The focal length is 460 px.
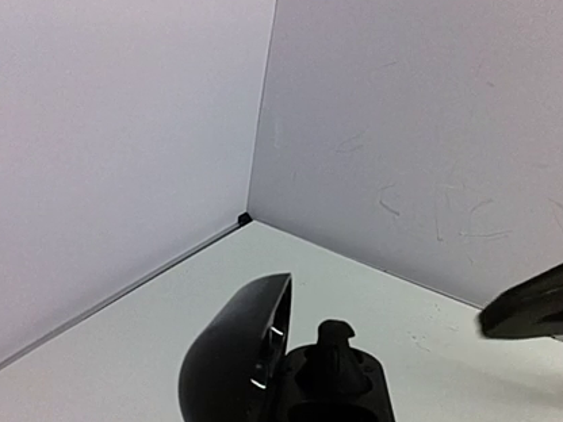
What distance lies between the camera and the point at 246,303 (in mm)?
100

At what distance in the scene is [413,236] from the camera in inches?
33.26

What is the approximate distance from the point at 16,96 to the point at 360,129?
587 mm

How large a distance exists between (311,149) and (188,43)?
13.12 inches

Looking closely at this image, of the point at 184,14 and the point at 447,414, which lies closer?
the point at 447,414

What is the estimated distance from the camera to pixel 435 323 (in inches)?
28.31

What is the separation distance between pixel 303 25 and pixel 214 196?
0.372 m

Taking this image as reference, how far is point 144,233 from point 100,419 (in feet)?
1.118

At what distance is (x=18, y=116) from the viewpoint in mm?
462

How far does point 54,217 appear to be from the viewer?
0.557 m

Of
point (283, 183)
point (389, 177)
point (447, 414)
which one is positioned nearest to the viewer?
point (447, 414)

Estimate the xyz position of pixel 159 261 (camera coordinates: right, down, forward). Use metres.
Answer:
(-0.218, 0.088, 0.797)

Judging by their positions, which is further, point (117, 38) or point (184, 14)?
point (184, 14)

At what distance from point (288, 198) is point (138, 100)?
0.420 metres

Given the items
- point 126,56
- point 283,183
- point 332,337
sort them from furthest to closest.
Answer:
1. point 283,183
2. point 126,56
3. point 332,337

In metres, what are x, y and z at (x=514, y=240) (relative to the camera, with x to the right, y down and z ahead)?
(0.414, 0.049, 0.746)

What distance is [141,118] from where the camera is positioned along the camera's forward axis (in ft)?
2.124

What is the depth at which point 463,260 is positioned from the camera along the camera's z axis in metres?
0.808

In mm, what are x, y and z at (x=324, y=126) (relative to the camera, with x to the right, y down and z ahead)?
(81, -162, 873)

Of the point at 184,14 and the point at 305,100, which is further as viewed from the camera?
the point at 305,100

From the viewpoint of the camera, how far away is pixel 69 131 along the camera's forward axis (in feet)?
1.762

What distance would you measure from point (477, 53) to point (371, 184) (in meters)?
0.314

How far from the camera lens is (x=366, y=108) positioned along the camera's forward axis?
81.9 cm
